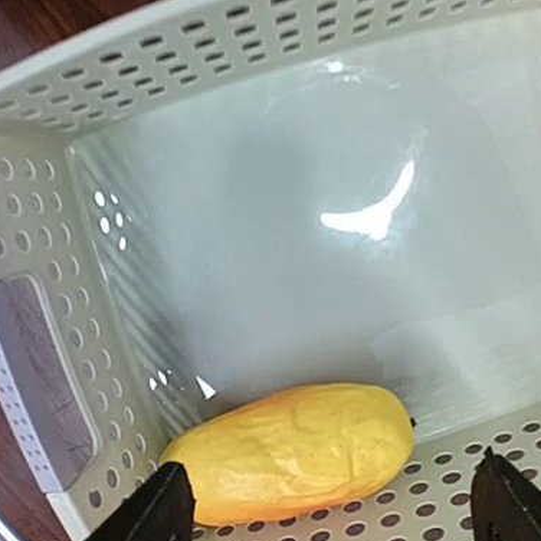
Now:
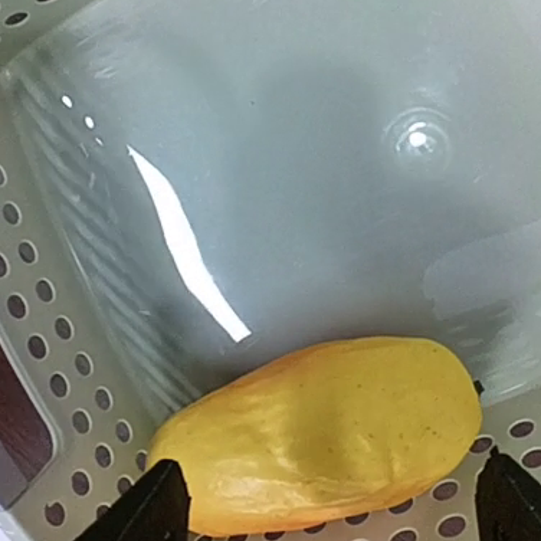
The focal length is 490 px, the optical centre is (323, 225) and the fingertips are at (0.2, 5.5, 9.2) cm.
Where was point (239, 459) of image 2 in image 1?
[246, 460]
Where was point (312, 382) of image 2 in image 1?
[300, 409]
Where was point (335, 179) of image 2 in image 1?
[320, 265]
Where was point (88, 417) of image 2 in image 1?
[117, 429]
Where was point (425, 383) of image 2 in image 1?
[377, 414]
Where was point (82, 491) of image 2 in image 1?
[112, 484]
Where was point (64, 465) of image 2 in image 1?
[101, 463]
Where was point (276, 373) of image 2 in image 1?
[273, 403]
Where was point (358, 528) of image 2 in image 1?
[321, 522]
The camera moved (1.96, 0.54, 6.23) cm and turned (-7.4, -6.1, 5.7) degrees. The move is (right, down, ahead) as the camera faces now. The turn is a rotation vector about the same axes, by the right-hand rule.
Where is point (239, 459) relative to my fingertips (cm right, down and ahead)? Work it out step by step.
In image 1: (246, 460)
Lens distortion: large, but it has little effect on this depth
Without the rotation = (246, 460) rotated by (7.4, 6.1, -5.7) degrees = (321, 388)
Parallax in x = 321 - 239 = 82 px
Pixels from centre = 321 - 323 = -2 px
Depth = (focal length * move right - pixels from centre * move ahead) / parallax = (490 * 1.96 - (-2) * 6.23) / 82 = (960.4 - (-12.46)) / 82 = 972.86 / 82 = 11.9 cm
Right of the camera: about -2.2 cm
Down from the camera: about 6.2 cm
From the fingertips = (right, down, depth) - fingertips = (-2.2, 6.2, 11.9) - (0.2, 5.5, 9.2) = (-2.4, 0.7, 2.7) cm
Is that point where the fingertips would close? no
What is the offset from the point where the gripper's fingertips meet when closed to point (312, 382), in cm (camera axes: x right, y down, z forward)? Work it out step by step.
In image 1: (300, 409)
Lens distortion: small
Without the rotation = (300, 409) rotated by (7.4, 6.1, -5.7) degrees = (367, 339)
Parallax in x = 367 - 312 = 55 px
Pixels from centre = 367 - 323 = 44 px
Depth = (focal length * move right - pixels from centre * move ahead) / parallax = (490 * 1.96 - 44 * 6.23) / 55 = (960.4 - 274.12) / 55 = 686.28 / 55 = 12.5 cm
Right of the camera = (x - centre x) * depth / focal length = (312 - 323) * 12.5 / 490 = -0.3 cm
Down from the camera = (y - centre y) * depth / focal length = (382 - 225) * 12.5 / 490 = 4.0 cm
From the fingertips = (right, down, depth) - fingertips = (-0.3, 4.0, 12.5) - (0.2, 5.5, 9.2) = (-0.5, -1.5, 3.3) cm
Is that point where the fingertips would close? no
